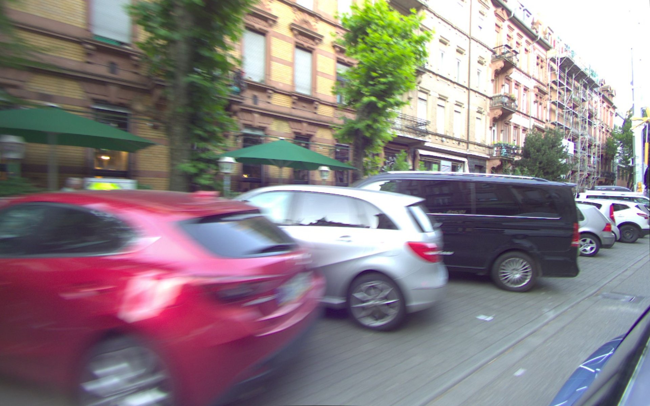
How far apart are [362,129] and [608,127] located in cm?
5698

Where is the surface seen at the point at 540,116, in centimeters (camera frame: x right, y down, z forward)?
(2080, -751, 3179)

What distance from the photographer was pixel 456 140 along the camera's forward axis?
22.6m

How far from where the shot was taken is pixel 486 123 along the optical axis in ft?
82.3

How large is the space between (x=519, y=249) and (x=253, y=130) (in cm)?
1024

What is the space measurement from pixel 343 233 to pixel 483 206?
3.08m

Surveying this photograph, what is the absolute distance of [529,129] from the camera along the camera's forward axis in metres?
30.8

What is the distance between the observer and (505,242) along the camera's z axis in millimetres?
5578

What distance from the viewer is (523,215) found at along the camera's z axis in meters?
5.96

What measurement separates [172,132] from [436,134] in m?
17.0

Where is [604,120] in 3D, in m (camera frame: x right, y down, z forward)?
(39.81, -10.60, 47.09)

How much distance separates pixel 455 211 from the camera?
5.77m

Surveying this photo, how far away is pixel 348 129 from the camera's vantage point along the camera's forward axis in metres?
11.5

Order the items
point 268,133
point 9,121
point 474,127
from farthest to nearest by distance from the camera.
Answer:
point 474,127
point 268,133
point 9,121

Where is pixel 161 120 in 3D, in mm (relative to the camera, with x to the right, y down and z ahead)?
(-3769, -1794, 7969)

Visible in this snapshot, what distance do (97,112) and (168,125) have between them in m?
2.51

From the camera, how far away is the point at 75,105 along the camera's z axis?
9.47 meters

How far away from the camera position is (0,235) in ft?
8.54

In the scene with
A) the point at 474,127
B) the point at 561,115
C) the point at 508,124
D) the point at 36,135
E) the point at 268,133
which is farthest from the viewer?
the point at 561,115

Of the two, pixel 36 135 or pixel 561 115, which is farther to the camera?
pixel 561 115

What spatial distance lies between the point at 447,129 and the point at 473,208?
17931 mm

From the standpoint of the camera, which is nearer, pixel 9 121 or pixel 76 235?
pixel 76 235

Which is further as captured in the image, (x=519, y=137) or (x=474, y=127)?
(x=519, y=137)
